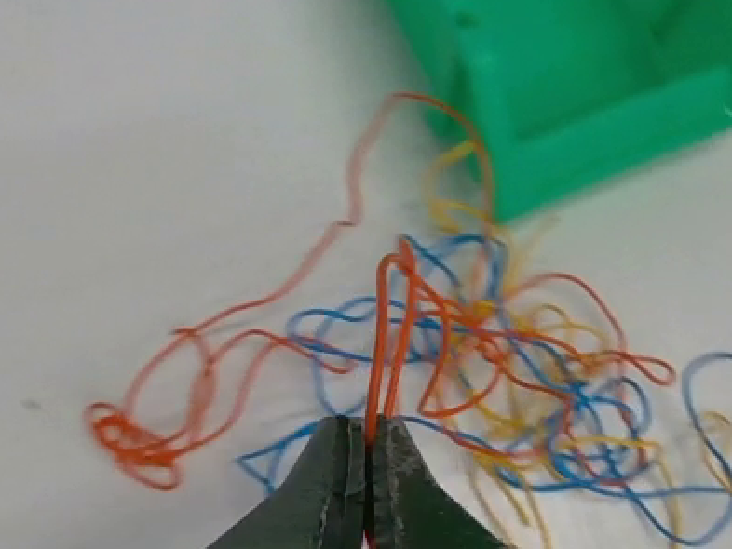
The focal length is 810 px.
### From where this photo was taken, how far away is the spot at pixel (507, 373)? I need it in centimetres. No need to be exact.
About 32 centimetres.

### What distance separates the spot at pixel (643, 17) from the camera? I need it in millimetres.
Roughly 356 millimetres.

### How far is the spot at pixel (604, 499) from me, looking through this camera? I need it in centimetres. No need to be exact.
Approximately 31 centimetres.

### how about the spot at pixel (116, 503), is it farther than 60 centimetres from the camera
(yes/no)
no

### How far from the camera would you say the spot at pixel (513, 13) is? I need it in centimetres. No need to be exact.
I'd estimate 37 centimetres.

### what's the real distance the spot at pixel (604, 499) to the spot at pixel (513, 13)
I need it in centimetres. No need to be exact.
roughly 22 centimetres

